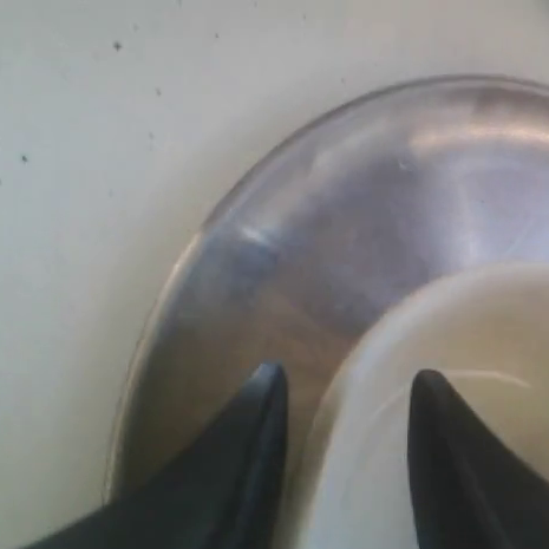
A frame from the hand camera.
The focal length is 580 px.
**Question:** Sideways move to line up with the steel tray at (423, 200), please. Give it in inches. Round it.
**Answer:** 1 in to the right

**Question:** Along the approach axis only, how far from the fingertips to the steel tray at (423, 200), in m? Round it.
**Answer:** 0.09 m

